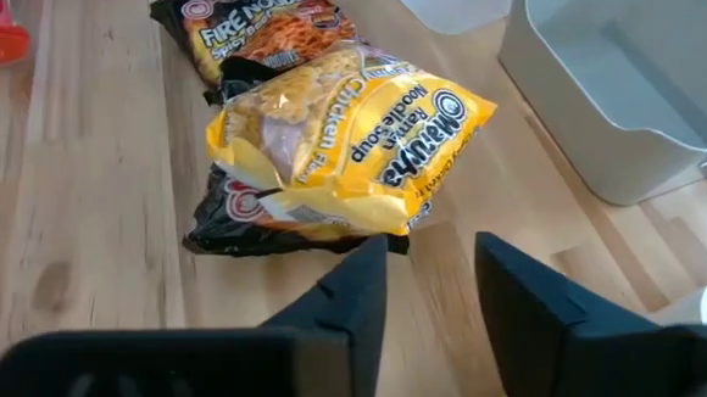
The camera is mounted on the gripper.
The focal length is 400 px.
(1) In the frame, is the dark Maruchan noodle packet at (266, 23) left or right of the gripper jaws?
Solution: left
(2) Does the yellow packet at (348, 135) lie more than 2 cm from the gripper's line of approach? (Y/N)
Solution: Y
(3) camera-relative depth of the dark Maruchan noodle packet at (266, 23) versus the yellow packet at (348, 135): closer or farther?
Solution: farther
